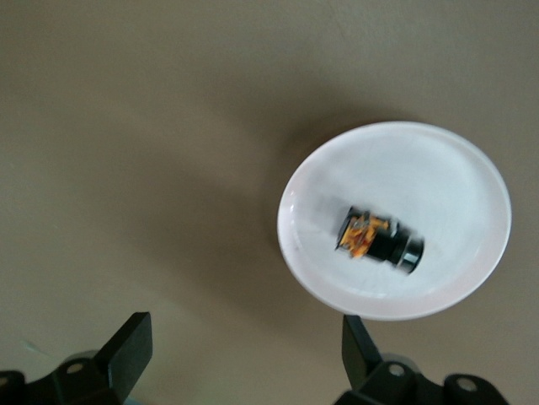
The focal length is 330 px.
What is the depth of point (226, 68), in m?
0.263
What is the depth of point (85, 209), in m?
0.355
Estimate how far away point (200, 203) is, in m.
0.321
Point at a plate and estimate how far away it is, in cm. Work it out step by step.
Location: (416, 173)
Endpoints: (278, 229), (510, 212)
Apparent size = sqrt((510 - 278)**2 + (229 - 212)**2) = 233 px
True size ~ 18.4 cm
Depth = focal length * true size / apparent size = 330 * 18.4 / 233 = 26.1 cm
